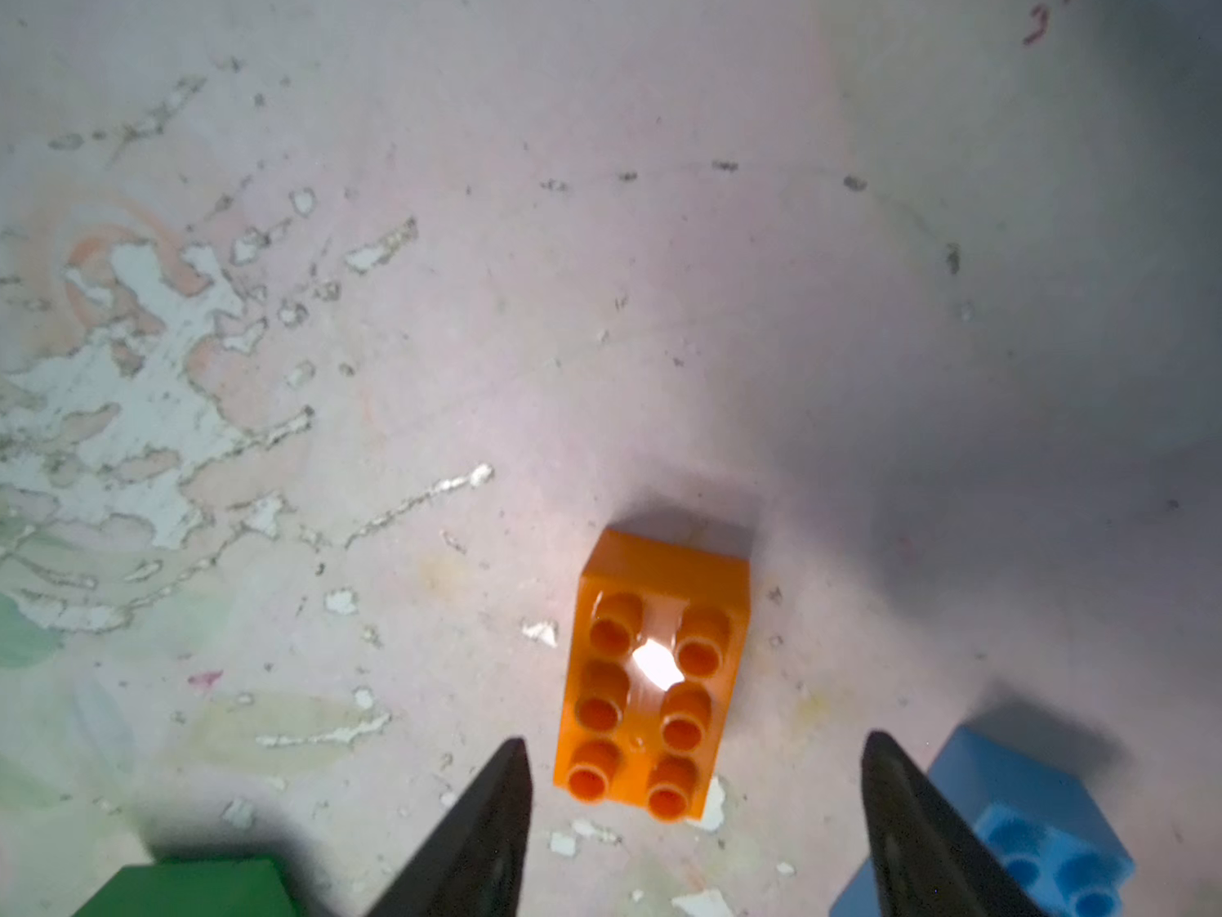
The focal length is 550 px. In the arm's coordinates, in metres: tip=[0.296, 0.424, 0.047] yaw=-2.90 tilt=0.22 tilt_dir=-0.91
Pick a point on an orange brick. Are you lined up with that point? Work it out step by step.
Orange brick: pixel (653, 659)
Where the gripper would land: (688, 721)
Offset right in the picture ≈ -0.007 m
Offset up in the picture ≈ 0.010 m
Picture right, in the arm's axes = (cos(yaw), sin(yaw)) = (cos(-2.90), sin(-2.90)) = (-0.971, -0.239)
Picture up, in the arm's axes = (-sin(yaw), cos(yaw)) = (0.239, -0.971)
Move = offset right × picture right + offset up × picture up = -0.007 × (-0.971, -0.239) + 0.010 × (0.239, -0.971) = (0.009, -0.008) m
New position = tip + move = (0.296, 0.424) + (0.009, -0.008) = (0.305, 0.416) m
Distance to move = √(0.009² + (-0.008)²) = 0.012 m
Lined up (within 0.02 m)? 0.012 < 0.02, so yes
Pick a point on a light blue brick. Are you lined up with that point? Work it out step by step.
Light blue brick: pixel (1018, 821)
Where the gripper would land: (688, 721)
Offset right in the picture ≈ 0.065 m
Offset up in the picture ≈ -0.020 m
Picture right, in the arm's axes = (cos(yaw), sin(yaw)) = (cos(-2.90), sin(-2.90)) = (-0.971, -0.239)
Picture up, in the arm's axes = (-sin(yaw), cos(yaw)) = (0.239, -0.971)
Move = offset right × picture right + offset up × picture up = 0.065 × (-0.971, -0.239) + (-0.020) × (0.239, -0.971) = (-0.068, 0.004) m
New position = tip + move = (0.296, 0.424) + (-0.068, 0.004) = (0.228, 0.428) m
Distance to move = √((-0.068)² + 0.004²) = 0.068 m
Lined up (within 0.02 m)? 0.068 ≥ 0.02, so no
